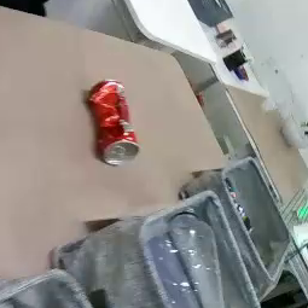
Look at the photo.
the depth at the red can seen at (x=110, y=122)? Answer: Close to 63.6 cm.
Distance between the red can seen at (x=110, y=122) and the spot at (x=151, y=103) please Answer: It's about 24.9 cm.
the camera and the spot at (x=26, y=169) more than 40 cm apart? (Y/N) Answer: Y.
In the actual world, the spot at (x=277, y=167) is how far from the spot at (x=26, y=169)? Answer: That's roughly 172.1 cm.
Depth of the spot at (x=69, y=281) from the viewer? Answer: The depth is 34.9 cm.
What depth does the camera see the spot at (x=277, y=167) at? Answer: That's 204.3 cm.
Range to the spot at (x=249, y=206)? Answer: I'd estimate 99.8 cm.
